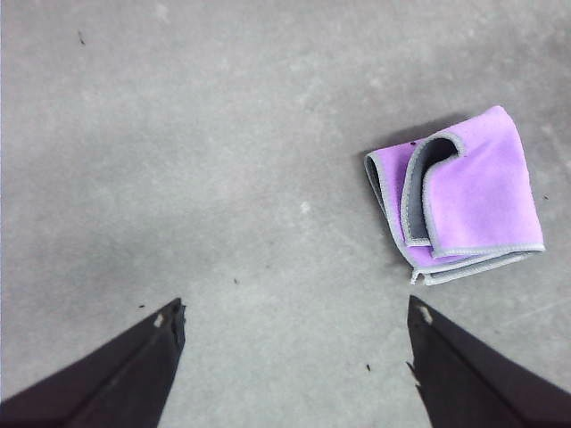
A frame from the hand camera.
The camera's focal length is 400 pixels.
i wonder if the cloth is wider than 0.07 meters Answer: yes
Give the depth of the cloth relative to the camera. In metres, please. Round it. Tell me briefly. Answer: 0.35 meters.
